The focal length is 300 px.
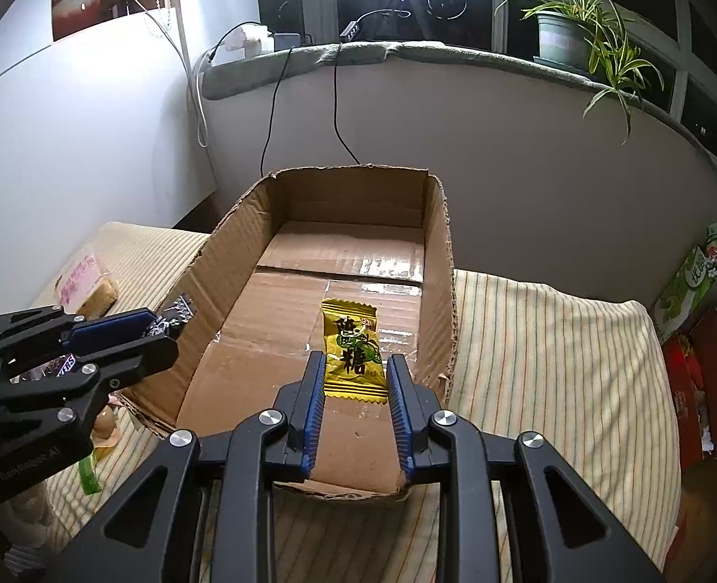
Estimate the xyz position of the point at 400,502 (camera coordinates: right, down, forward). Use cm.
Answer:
(2.4, 11.8, 13.3)

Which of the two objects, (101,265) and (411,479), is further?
(101,265)

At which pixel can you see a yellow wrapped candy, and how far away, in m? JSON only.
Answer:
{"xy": [353, 351], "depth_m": 0.122}

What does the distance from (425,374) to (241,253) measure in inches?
7.19

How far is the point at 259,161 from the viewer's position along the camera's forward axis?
0.577 m

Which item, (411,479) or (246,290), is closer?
(411,479)

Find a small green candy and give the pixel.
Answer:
[88,473]

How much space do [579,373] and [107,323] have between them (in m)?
0.307

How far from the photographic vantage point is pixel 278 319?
0.224 m

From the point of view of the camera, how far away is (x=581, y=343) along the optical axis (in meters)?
0.186

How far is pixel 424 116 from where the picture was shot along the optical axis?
41.8 cm

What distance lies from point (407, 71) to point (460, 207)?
26.7 centimetres

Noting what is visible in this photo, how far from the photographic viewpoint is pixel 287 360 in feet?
0.645

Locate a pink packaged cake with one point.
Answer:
[88, 281]

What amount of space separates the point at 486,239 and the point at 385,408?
48.1 centimetres

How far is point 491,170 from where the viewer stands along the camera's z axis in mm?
444

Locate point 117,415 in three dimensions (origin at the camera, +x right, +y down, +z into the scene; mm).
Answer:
(-195, 102, 163)

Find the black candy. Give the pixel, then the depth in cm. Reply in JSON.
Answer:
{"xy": [172, 315], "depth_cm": 13.1}

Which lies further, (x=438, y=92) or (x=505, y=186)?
(x=505, y=186)

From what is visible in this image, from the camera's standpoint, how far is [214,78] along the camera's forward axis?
1.478ft

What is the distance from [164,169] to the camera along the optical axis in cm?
50.9
